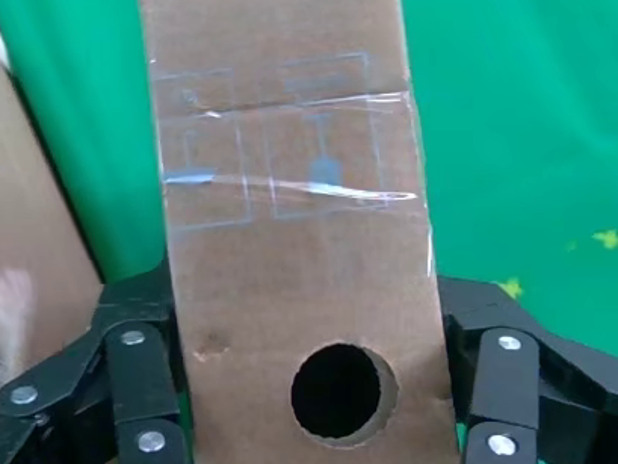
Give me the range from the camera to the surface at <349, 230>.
13.2 centimeters

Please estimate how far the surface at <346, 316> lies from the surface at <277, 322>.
1.4 centimeters

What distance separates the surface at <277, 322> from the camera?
12.9 centimeters

